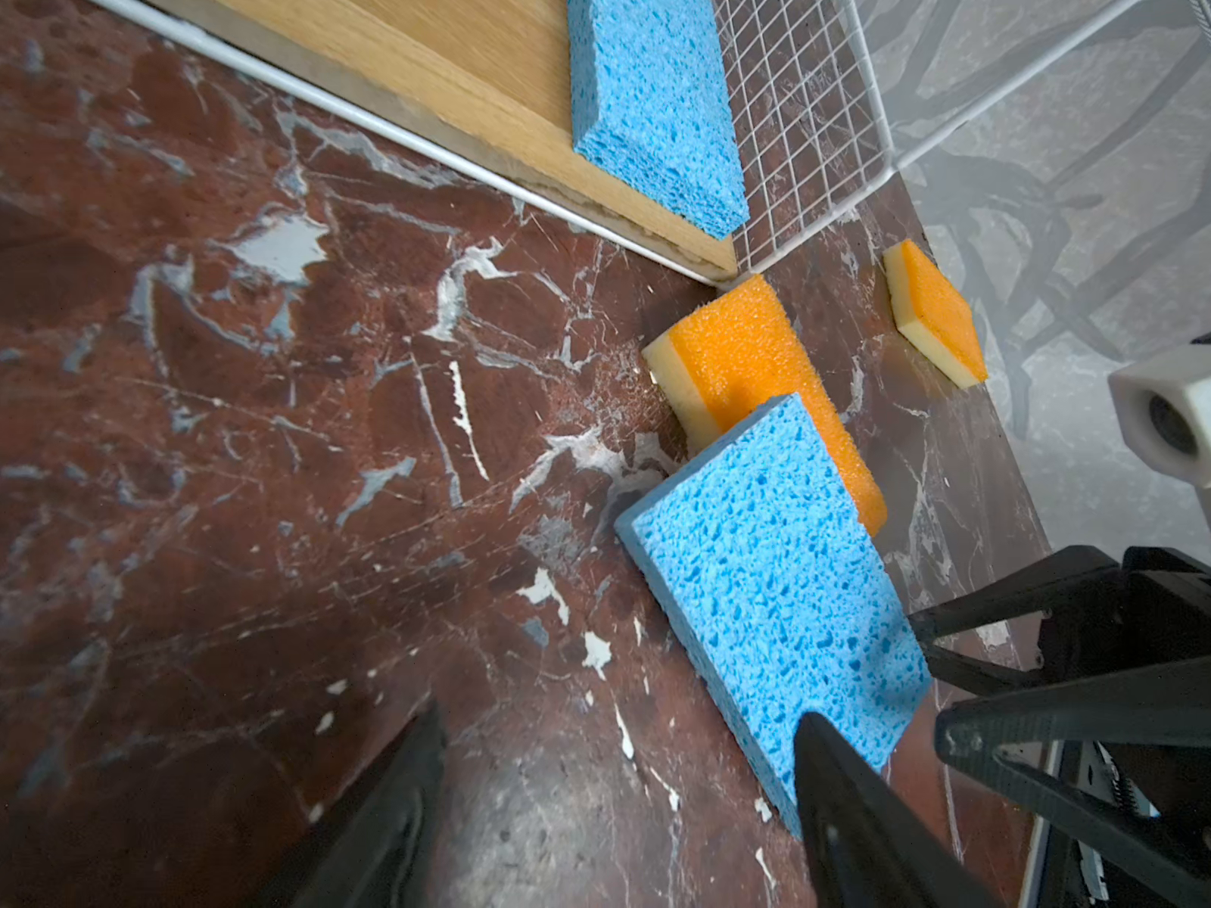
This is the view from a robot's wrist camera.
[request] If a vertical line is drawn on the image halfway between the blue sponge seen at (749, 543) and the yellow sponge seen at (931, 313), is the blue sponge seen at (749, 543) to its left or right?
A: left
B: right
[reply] A
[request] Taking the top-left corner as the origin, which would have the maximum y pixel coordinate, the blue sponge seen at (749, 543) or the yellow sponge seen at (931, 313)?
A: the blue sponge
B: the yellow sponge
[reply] A
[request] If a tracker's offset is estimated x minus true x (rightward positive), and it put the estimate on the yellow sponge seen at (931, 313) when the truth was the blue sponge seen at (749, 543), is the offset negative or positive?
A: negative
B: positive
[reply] B
